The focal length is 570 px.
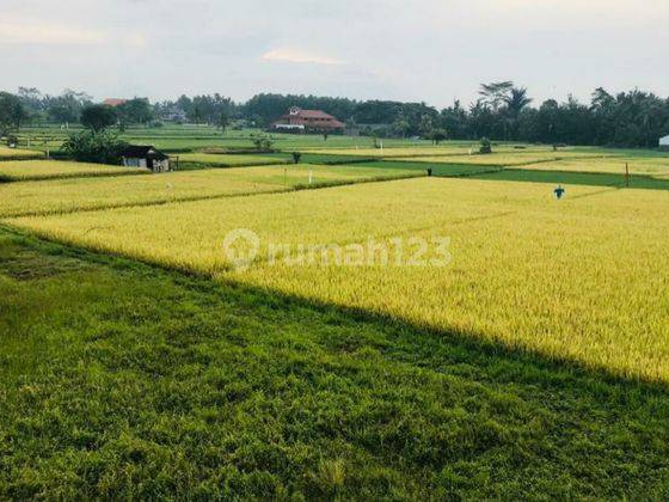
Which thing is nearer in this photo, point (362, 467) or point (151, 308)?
point (362, 467)

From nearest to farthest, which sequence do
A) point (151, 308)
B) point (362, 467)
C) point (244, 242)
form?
point (362, 467)
point (151, 308)
point (244, 242)

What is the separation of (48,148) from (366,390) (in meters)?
56.4

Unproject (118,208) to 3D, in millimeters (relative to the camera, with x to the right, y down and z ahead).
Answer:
(-8189, -1610, 21660)

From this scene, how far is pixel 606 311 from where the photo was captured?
8982mm

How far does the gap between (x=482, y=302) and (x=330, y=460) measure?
5106mm

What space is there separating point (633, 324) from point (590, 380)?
7.52 ft

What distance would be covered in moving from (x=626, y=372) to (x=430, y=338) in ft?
8.17

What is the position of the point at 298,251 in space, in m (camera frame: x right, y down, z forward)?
(-0.89, 0.01, 13.89)

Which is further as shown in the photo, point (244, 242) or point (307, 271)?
point (244, 242)

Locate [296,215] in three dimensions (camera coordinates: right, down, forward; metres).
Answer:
(-1.33, -1.25, 20.19)

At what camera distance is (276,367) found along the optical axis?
280 inches

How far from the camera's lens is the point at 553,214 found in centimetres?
2147

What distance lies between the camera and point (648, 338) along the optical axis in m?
7.77

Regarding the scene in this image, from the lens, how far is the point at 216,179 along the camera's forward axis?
34155 millimetres

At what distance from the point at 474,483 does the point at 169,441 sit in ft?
9.36

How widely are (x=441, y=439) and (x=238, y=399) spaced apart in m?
2.26

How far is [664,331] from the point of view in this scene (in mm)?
8004

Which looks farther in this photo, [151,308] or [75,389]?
[151,308]

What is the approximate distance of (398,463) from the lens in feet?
16.9

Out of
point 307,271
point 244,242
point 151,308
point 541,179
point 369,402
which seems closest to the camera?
point 369,402

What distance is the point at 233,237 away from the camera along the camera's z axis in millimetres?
15551

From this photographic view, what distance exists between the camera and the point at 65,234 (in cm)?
1543
